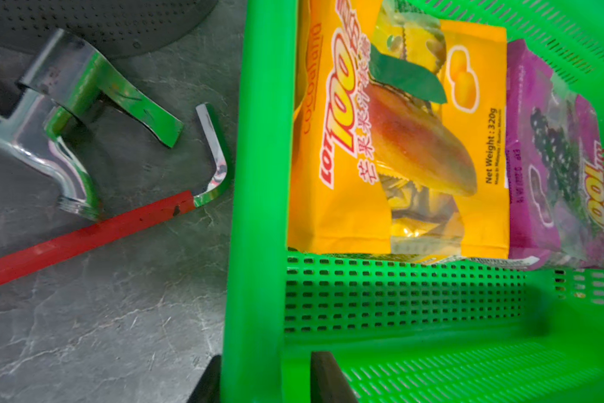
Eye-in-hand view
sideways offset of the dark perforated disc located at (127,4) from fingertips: 7.7 cm left
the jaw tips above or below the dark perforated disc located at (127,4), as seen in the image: below
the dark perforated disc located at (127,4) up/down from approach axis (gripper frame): 11.1 cm up
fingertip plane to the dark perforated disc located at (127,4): 12.7 cm
